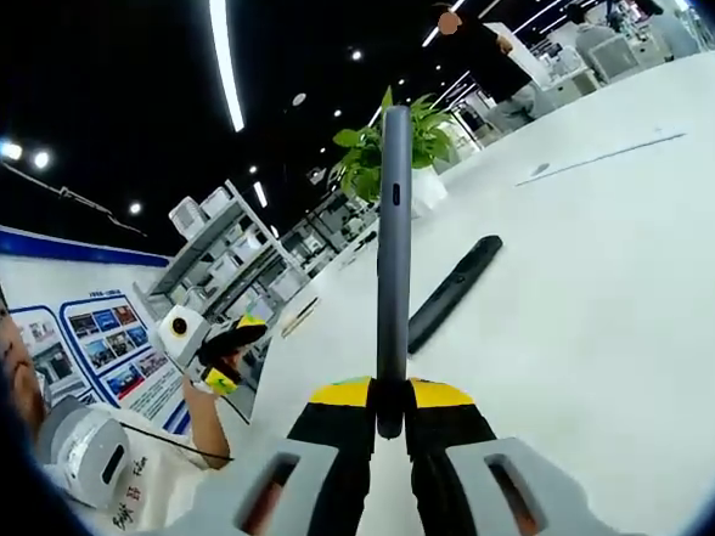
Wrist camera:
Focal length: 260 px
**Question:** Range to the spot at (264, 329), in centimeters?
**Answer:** approx. 27.5 cm

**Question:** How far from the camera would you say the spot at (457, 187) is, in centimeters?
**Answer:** approx. 66.4 cm

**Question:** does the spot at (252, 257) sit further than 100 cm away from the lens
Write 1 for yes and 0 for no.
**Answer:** 1

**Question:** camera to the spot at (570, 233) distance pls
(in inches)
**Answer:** approx. 6.1 in

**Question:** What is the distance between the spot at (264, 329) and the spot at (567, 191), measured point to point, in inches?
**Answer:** approx. 14.8 in

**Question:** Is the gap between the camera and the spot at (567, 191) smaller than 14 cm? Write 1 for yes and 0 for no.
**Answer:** 0

